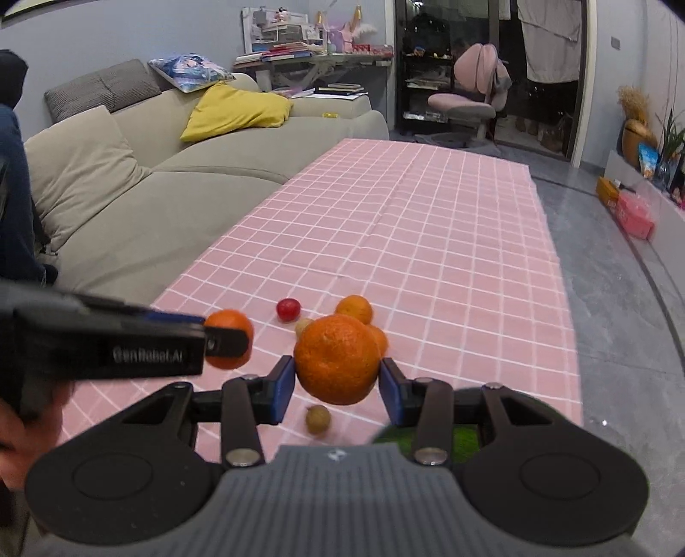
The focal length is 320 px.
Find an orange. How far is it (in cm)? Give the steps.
Position in the image: (336, 352)
Edge pixels: (320, 400), (352, 318)
Span in the image = √((352 - 320)² + (400 - 318)²) = 88 px
Actual span ≈ 4.1 cm
Depth = focal length × actual span / span in the image = 320 × 4.1 / 88 = 14.9 cm
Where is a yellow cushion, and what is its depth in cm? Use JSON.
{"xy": [224, 109], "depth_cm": 115.5}
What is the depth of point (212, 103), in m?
1.17
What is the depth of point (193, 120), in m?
1.13
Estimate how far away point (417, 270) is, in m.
0.46
